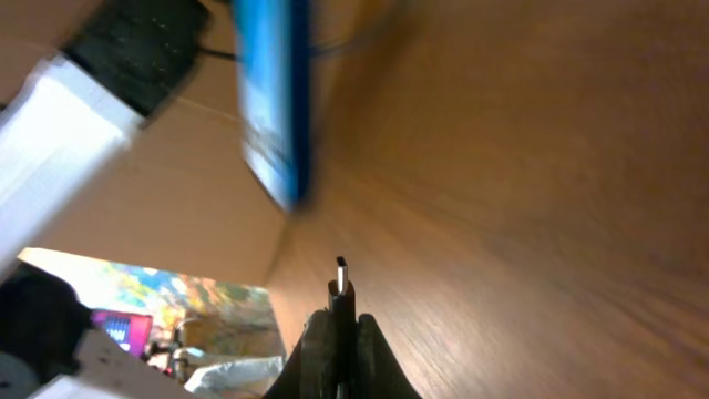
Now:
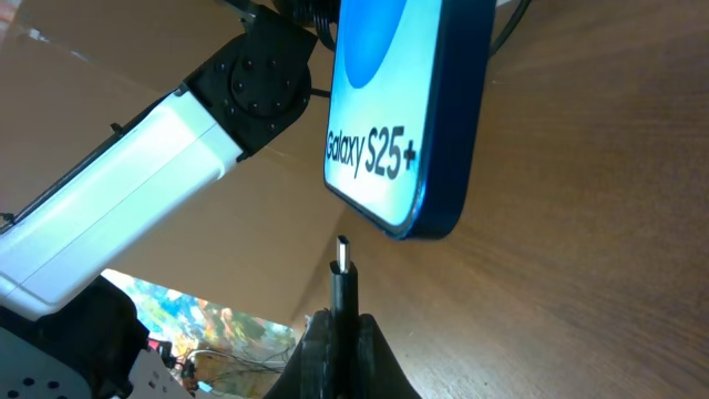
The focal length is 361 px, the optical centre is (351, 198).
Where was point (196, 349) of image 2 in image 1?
[184, 319]
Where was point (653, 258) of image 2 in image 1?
[573, 191]
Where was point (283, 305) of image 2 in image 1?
[254, 269]
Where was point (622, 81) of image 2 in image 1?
[549, 11]
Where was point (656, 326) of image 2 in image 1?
[575, 254]
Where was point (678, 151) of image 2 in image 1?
[597, 81]
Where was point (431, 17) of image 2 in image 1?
moved
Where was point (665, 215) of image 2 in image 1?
[584, 147]
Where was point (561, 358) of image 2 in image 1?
[497, 293]
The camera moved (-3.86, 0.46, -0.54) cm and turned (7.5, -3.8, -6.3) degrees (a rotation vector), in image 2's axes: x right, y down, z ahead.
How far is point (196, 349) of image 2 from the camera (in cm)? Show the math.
In image 1: (184, 319)
Lens distortion: small
With the camera's turn undone = (184, 319) rotated by (-7.5, 3.8, 6.3) degrees = (190, 351)
Parallax in x = 190 − 196 = -6 px, too small to triangulate
Depth by eye ≈ 234.0 cm
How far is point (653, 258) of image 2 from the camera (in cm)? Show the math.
In image 1: (573, 191)
Lens distortion: small
With the camera's turn undone = (573, 191) rotated by (-7.5, 3.8, 6.3) degrees = (607, 266)
Parallax in x = 607 − 653 = -46 px
Pixels from centre = 607 − 351 = 256 px
Depth = (focal length × move right − pixels from centre × move ahead) ÷ parallax = (361 × (-3.86) − 256 × (-0.54)) ÷ (-46) = (-1393.46 − (-138.24)) ÷ (-46) = -1255.22 ÷ (-46) = 27.3 cm
